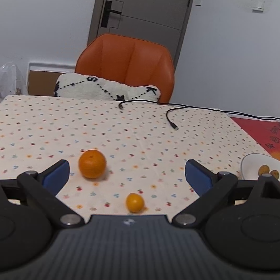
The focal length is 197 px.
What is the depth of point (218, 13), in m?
1.290
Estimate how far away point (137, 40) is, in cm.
98.6
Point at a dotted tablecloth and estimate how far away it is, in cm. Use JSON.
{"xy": [77, 124], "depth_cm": 41.1}
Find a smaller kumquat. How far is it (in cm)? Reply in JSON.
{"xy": [135, 202], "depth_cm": 23.6}
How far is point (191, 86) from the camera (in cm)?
164.2
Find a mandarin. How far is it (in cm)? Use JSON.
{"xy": [92, 163], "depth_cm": 26.7}
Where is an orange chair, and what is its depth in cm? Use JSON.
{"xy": [127, 63], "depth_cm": 97.0}
